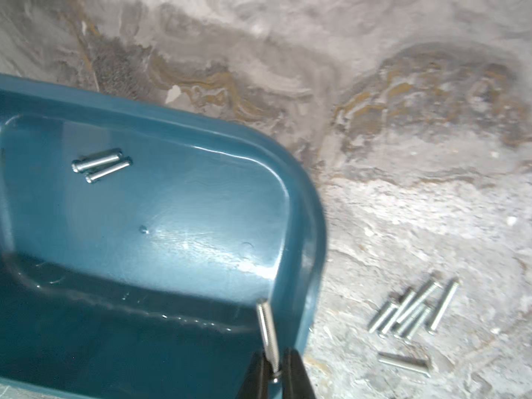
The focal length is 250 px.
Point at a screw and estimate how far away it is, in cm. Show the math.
Location: (79, 165)
Edge pixels: (72, 167), (122, 157)
Apparent size = sqrt((122 - 72)^2 + (167 - 157)^2) = 51 px
Physical size: about 3.5 cm
Depth = focal length * physical size / apparent size = 250 * 3.5 / 51 = 17.2 cm
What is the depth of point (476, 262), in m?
0.18
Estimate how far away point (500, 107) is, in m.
0.15
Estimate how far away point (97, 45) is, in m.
0.15
